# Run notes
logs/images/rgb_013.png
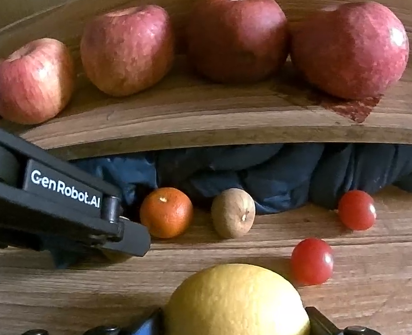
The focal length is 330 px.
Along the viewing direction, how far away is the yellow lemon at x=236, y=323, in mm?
The camera sees the yellow lemon at x=236, y=323 at a depth of 100 millimetres.

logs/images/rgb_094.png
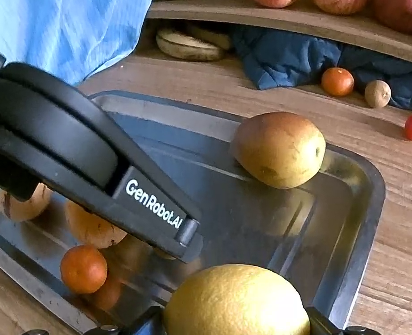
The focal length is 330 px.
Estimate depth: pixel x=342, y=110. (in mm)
The distance between the lens and pixel x=342, y=110 is 306 millimetres.

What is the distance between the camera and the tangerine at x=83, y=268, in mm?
The photo places the tangerine at x=83, y=268 at a depth of 183 millimetres.

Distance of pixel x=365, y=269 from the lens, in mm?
Looking through the camera, pixel x=365, y=269 is about 170 millimetres away.

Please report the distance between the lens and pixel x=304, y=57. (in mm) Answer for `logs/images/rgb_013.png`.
The z-distance from the camera to pixel x=304, y=57 is 176 millimetres.

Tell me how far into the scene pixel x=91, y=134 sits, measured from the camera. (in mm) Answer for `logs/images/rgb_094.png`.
The distance from the camera to pixel x=91, y=134 comes out to 70 millimetres.

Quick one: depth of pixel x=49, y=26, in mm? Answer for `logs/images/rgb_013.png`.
Relative to the camera, pixel x=49, y=26 sits at a depth of 245 millimetres.

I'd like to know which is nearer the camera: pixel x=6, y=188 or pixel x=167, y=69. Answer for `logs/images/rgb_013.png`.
Of the two, pixel x=6, y=188 and pixel x=167, y=69, the one nearest the camera is pixel x=6, y=188.

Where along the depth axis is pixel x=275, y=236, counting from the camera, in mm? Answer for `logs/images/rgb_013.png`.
From the lens, pixel x=275, y=236 is about 201 millimetres away.

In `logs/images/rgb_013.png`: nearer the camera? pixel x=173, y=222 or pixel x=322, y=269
Between pixel x=173, y=222 and pixel x=322, y=269, the one more in the foreground is pixel x=322, y=269.

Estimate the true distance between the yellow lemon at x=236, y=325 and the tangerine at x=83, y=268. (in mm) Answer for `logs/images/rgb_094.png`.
The Euclidean distance from the yellow lemon at x=236, y=325 to the tangerine at x=83, y=268 measures 118 millimetres.

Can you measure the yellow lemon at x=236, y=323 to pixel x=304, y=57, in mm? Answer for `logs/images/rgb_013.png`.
The Euclidean distance from the yellow lemon at x=236, y=323 to pixel x=304, y=57 measures 144 millimetres.

